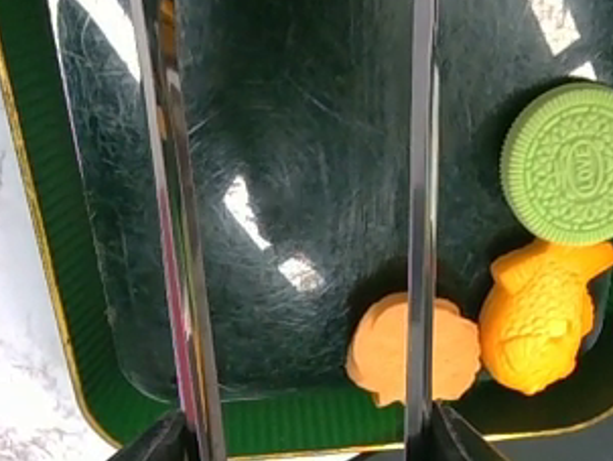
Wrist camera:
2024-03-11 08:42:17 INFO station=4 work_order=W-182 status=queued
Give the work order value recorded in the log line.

W-182

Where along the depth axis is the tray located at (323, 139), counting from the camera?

approx. 0.233 metres

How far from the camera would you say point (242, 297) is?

approx. 0.252 metres

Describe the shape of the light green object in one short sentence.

It is a round disc with a ridged edge.

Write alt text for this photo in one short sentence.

A gripper reaches over a dark green tray holding three colorful molded pieces.

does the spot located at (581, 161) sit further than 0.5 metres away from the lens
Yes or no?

no

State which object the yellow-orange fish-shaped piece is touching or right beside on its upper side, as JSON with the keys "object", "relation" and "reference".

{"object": "yellow-orange fish-shaped piece", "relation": "next to", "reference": "light green round piece"}

